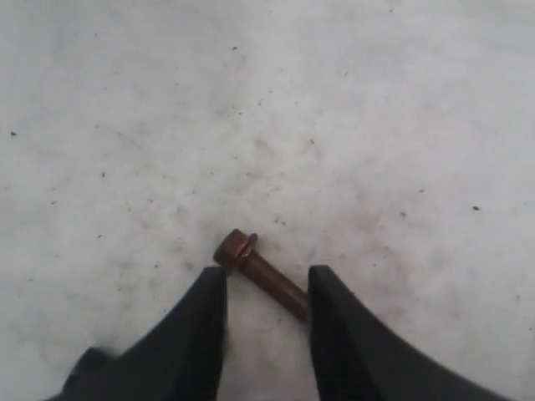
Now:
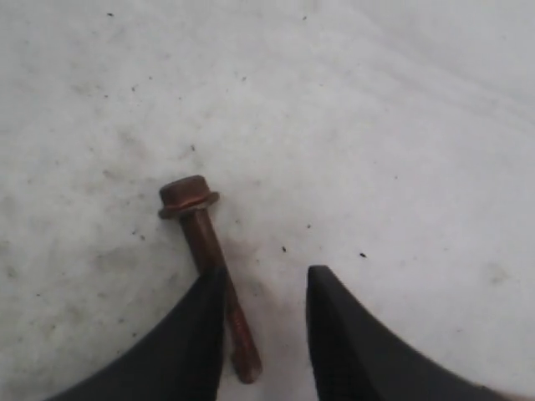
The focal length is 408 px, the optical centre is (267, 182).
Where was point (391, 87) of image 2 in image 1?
[475, 58]
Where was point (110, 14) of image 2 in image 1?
[235, 48]
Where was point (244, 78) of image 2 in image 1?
[345, 77]
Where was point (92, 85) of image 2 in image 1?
[229, 106]
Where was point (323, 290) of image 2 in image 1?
on the gripper
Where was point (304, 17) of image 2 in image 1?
[388, 16]
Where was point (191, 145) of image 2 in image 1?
[311, 140]
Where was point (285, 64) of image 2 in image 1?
[378, 58]
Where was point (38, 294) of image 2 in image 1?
hidden
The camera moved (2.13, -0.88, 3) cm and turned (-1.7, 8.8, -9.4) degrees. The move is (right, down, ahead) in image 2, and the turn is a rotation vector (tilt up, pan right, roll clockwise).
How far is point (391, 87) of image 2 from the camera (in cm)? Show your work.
In image 1: (475, 58)
Lens distortion: small
Without the rotation = (475, 58) rotated by (1.7, -8.8, 9.4) degrees = (420, 82)
Disparity in x = 420 - 391 = 29 px
Pixels from centre = 420 - 267 = 153 px
Depth = (focal length · move right - pixels from centre · move ahead) / disparity = (408 · 2.13 - 153 · 3) / 29 = (869.04 - 459) / 29 = 410.04 / 29 = 14.1 cm
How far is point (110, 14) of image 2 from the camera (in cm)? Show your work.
In image 1: (235, 48)
Lens distortion: small
Without the rotation = (235, 48) rotated by (1.7, -8.8, 9.4) degrees = (195, 23)
Disparity in x = 195 - 110 = 85 px
Pixels from centre = 195 - 267 = -72 px
Depth = (focal length · move right - pixels from centre · move ahead) / disparity = (408 · 2.13 - (-72) · 3) / 85 = (869.04 - (-216)) / 85 = 1085.04 / 85 = 12.8 cm
